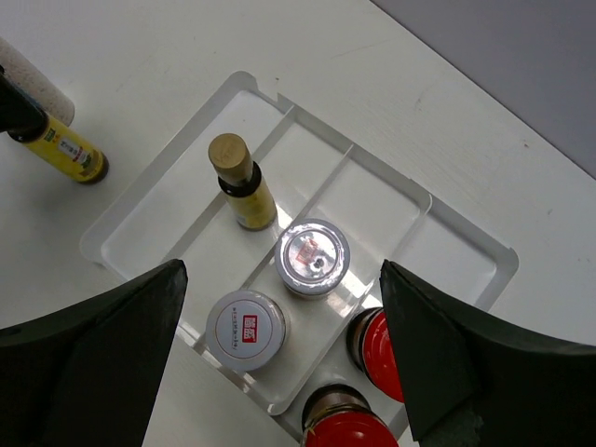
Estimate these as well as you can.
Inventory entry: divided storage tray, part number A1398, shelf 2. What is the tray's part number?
The tray's part number is A1398.

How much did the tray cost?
Can't tell from the photo.

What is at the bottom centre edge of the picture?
A container with a red lid.

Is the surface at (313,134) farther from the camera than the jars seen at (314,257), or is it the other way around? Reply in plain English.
I'd go with the surface at (313,134).

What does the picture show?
A white divided tray on a pale surface holds several lidded containers and a small bottle, with dark gripper fingers in the foreground and another small bottle at the left.

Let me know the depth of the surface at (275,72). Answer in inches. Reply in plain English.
Somewhere near 18 inches.

